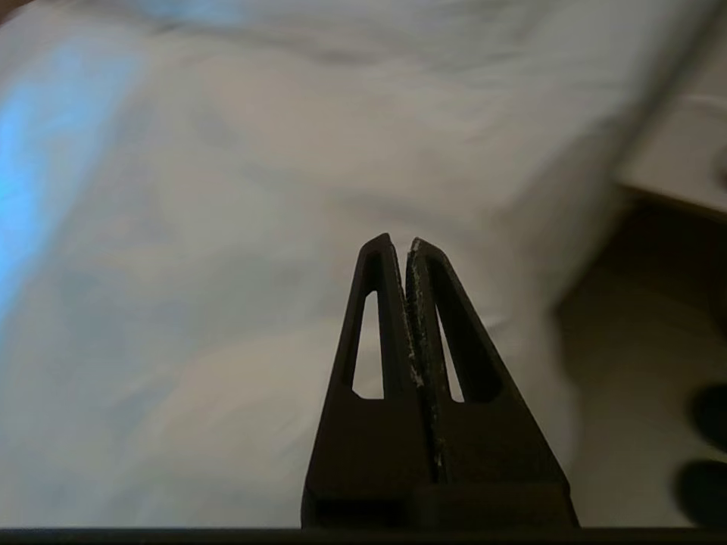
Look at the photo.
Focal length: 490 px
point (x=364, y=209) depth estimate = 0.449 m
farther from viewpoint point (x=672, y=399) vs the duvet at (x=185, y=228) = point (x=672, y=399)
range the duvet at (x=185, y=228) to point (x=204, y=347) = 0.129 m
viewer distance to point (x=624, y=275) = 1.024 m
